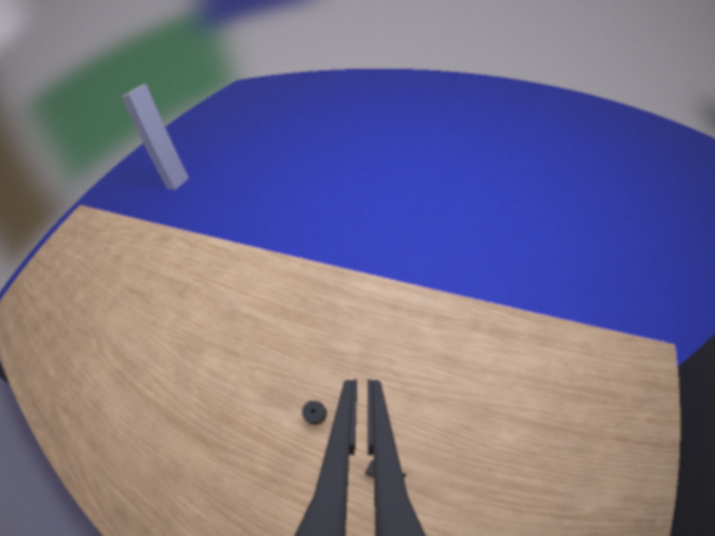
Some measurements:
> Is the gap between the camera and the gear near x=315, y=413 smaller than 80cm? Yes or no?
Yes
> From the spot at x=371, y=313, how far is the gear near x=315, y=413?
18.4cm
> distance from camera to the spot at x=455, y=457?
36.0cm
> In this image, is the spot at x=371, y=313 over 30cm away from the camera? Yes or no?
Yes
